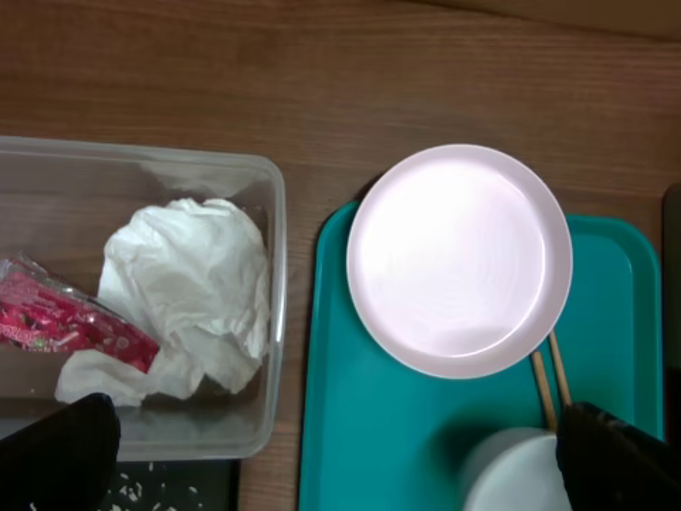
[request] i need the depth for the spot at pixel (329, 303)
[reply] 15.0 in
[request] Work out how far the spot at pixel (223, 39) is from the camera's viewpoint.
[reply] 15.8 in
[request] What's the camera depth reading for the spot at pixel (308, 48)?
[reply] 16.2 in
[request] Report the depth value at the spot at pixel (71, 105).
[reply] 14.9 in
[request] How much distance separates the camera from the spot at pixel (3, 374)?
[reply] 13.6 in
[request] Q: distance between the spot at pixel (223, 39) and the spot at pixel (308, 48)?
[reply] 2.9 in
